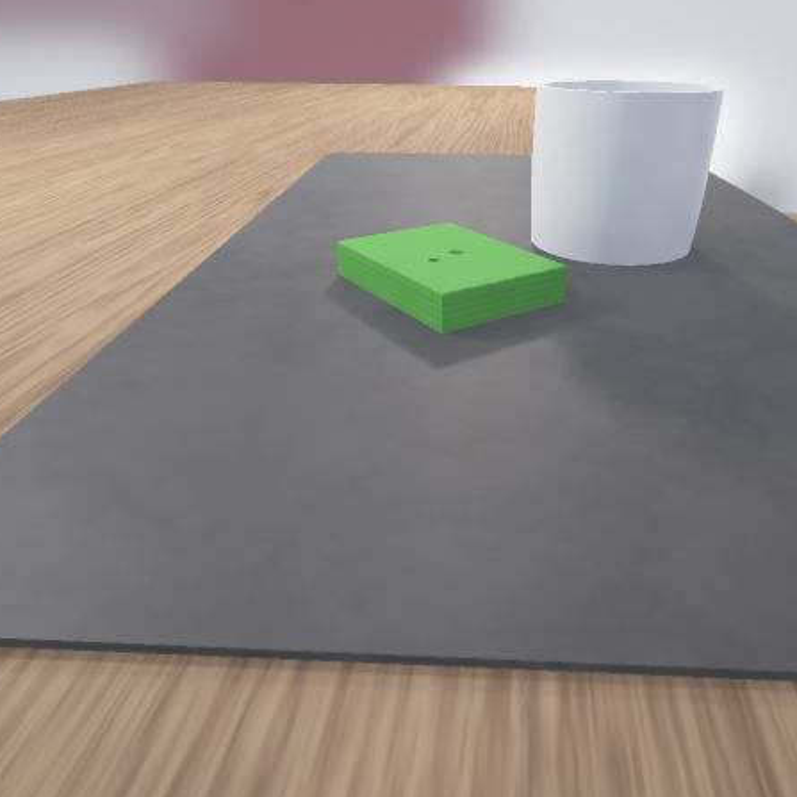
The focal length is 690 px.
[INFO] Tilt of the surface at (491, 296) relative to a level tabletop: 90°
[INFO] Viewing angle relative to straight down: 62°
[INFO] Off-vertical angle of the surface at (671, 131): 0°
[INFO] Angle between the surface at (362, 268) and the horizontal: 90°
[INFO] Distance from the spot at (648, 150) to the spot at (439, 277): 14 centimetres
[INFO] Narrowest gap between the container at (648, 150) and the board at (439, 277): 5 centimetres
